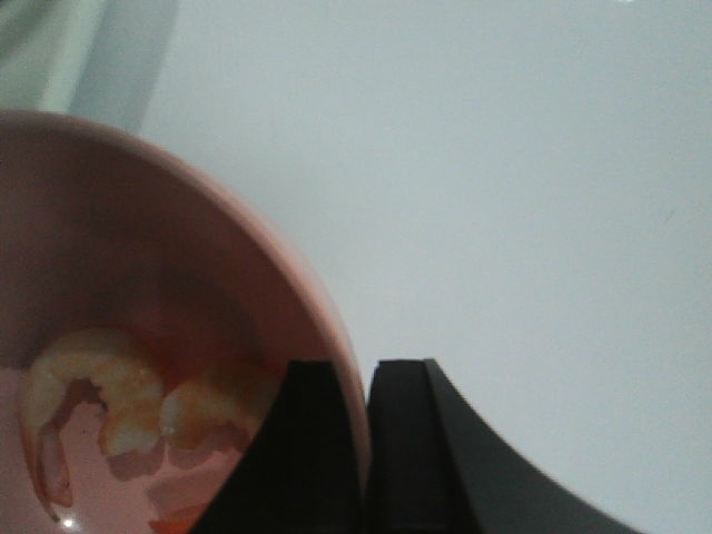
* **distance camera to the point at (x=195, y=209):** 145 millimeters
* **est. distance the point at (x=334, y=399) to the point at (x=289, y=347):** 65 millimeters
* **real distance the point at (x=195, y=209) to the point at (x=544, y=176):** 257 millimeters
* **nearer the camera, the point at (x=289, y=347) or the point at (x=316, y=160):** The point at (x=289, y=347)
